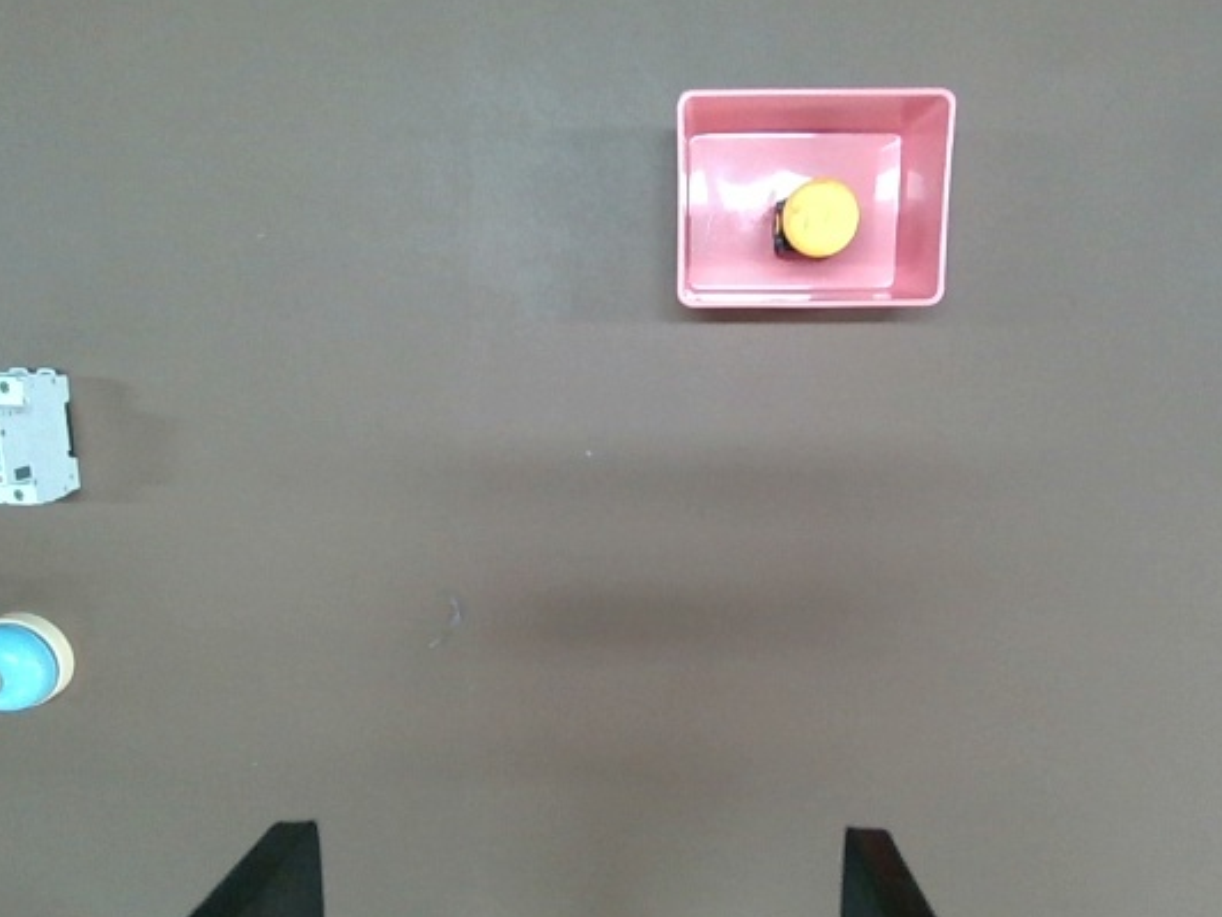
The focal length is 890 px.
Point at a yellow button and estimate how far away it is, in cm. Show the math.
Location: (818, 214)
Edges: (820, 180), (820, 256)
Span in the image = 256 − 180 = 76 px
Physical span ≈ 3.8 cm
Depth = focal length × physical span / span in the image = 890 × 3.8 / 76 = 44.5 cm
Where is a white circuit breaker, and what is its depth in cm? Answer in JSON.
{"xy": [3, 442], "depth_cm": 50.4}
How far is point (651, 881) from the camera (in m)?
0.65
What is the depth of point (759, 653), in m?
0.60
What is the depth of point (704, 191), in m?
0.53
